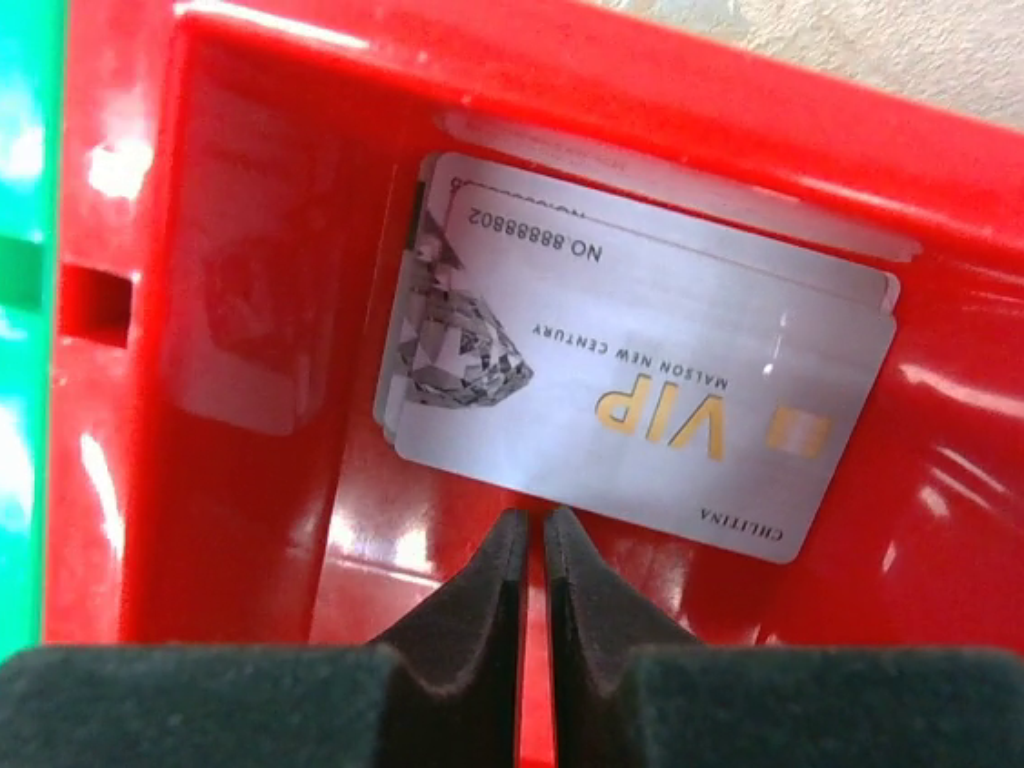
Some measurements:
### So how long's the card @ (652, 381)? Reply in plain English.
Based on the photo, the length of the card @ (652, 381) is estimated at 0.092 m.

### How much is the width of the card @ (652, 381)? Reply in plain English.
A gripper closing on the card @ (652, 381) needs an opening of about 0.058 m.

